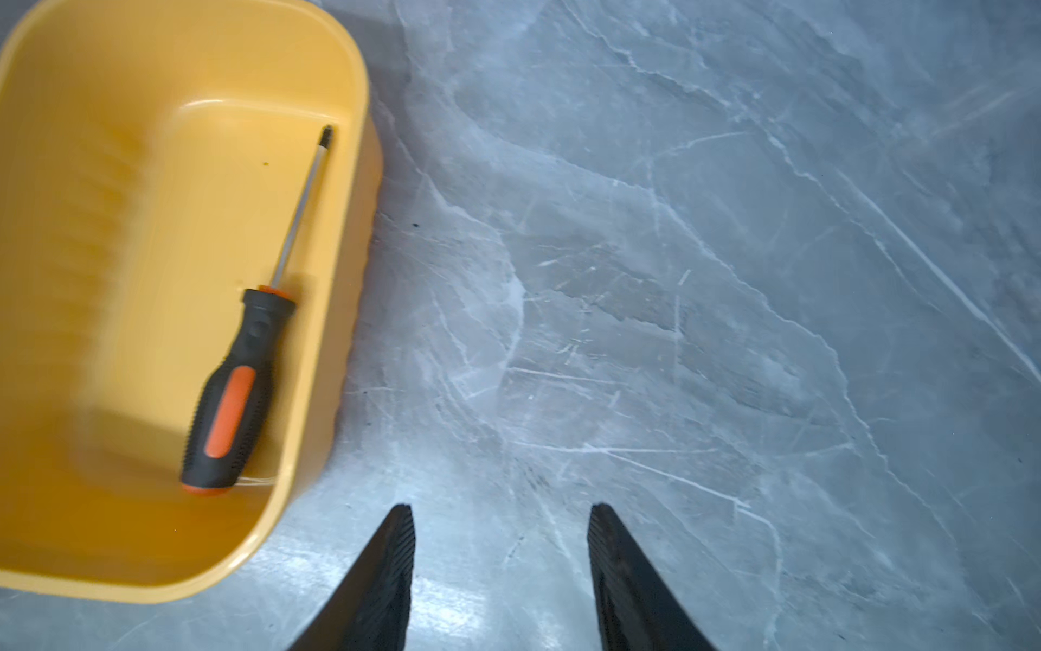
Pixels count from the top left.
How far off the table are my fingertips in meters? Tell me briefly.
The fingertips are 0.115 m off the table.
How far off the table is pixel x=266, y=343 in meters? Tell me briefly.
Measured up from the table, pixel x=266, y=343 is at 0.022 m.
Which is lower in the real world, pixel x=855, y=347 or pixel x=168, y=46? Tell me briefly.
The one that's lower is pixel x=855, y=347.
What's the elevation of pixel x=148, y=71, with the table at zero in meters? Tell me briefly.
Relative to the table, the height of pixel x=148, y=71 is 0.029 m.
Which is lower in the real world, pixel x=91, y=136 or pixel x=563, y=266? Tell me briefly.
Of pixel x=91, y=136 and pixel x=563, y=266, pixel x=563, y=266 is lower.
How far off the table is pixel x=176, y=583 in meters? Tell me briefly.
Relative to the table, the height of pixel x=176, y=583 is 0.063 m.
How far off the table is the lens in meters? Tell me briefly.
The lens's height over the table is 0.216 m.
